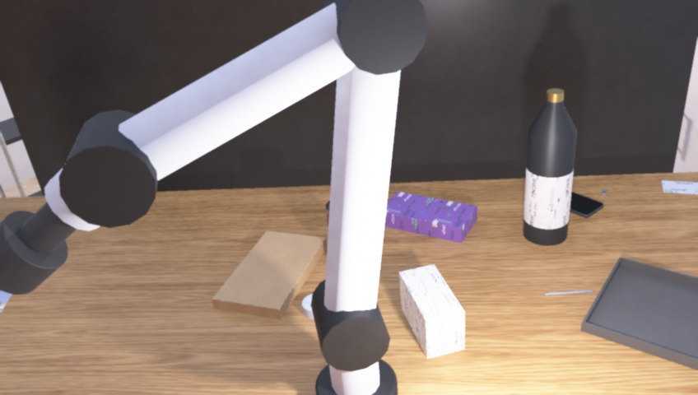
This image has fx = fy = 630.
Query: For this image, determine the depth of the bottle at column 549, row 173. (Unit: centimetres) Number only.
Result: 119.3
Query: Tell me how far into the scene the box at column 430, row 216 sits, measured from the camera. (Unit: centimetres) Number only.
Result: 133.8
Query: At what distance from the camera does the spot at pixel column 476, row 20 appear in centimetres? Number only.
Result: 161.1
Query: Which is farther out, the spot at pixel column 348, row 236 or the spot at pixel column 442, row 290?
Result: spot at pixel column 442, row 290
